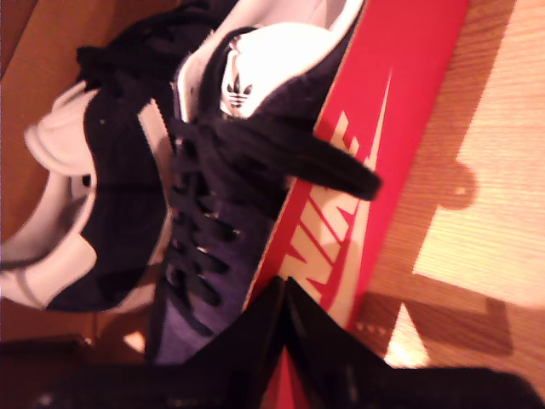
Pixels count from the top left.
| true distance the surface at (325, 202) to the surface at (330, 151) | 26mm. |
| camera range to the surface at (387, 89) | 153mm. |
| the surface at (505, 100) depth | 181mm. |
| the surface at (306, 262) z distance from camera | 139mm. |
